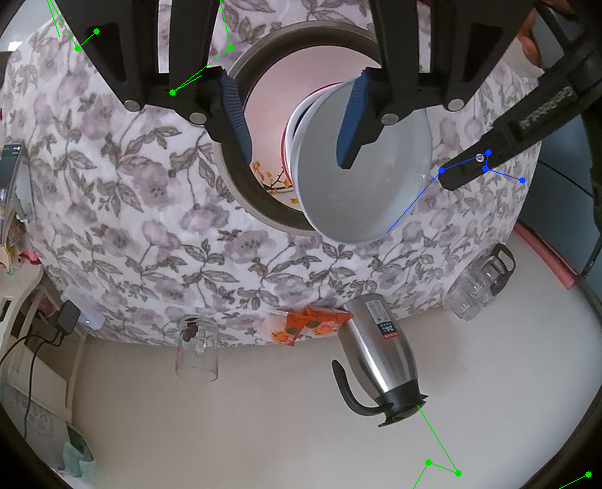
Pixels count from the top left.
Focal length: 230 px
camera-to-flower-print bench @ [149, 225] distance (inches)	11
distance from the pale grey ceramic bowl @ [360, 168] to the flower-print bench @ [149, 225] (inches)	11
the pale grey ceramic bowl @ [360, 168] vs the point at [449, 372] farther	point at [449, 372]
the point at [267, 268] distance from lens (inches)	14
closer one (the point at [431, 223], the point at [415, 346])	point at [431, 223]
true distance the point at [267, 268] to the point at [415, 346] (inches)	19
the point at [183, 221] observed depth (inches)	11
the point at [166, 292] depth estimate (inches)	14
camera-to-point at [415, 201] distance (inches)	7
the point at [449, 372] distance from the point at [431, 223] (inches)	17
